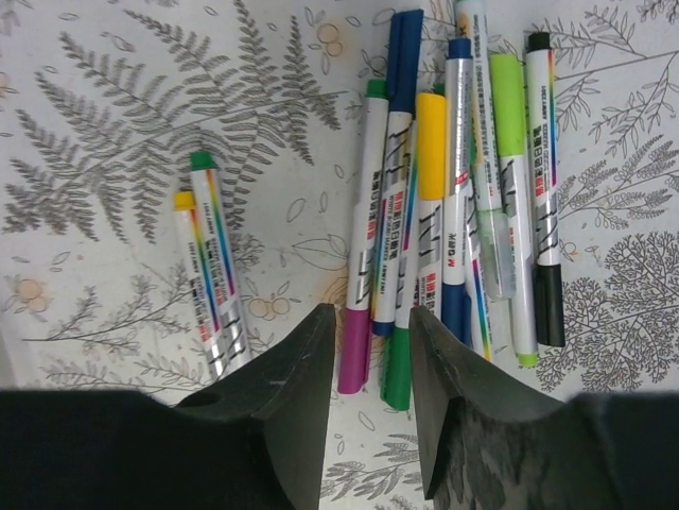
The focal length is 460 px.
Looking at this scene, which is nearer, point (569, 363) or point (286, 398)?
point (286, 398)

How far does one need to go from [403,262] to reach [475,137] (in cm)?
6.2

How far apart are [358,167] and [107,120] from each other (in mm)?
110

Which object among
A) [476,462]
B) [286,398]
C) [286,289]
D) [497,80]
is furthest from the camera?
[286,289]

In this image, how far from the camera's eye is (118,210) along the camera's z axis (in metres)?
0.212

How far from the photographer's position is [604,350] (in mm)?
220

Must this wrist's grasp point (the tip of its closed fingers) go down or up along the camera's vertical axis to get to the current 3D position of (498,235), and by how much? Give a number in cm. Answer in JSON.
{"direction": "up", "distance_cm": 2.9}

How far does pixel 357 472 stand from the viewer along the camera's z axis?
23.6 centimetres

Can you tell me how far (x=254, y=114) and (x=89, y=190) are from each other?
8.1 cm

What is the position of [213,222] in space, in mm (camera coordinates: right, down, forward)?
(-54, -14, 202)

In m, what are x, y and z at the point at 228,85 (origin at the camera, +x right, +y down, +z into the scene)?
(-0.047, -0.072, 0.200)

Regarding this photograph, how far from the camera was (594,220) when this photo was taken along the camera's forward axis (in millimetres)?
207

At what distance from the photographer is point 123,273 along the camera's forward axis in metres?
0.218

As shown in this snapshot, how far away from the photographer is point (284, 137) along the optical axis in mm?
204

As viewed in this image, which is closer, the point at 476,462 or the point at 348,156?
the point at 476,462

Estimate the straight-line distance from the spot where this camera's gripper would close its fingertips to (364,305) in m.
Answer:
0.060

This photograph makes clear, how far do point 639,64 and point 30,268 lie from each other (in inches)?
11.39

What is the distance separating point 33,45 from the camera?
200 mm

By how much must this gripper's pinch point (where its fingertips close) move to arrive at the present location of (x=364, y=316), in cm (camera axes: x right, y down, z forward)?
(0.1, 0.8, 6.1)

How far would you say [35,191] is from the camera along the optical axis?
212 mm

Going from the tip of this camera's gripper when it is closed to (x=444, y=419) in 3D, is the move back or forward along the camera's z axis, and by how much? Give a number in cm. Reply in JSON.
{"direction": "back", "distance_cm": 7.4}

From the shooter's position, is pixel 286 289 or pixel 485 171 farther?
pixel 286 289

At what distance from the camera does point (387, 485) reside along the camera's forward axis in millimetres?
237

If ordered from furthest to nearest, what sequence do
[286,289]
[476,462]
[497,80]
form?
1. [286,289]
2. [497,80]
3. [476,462]

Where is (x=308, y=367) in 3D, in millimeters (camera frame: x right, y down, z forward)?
(-6, 23, 94)

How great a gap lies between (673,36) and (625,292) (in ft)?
0.385

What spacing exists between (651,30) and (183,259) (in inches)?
9.17
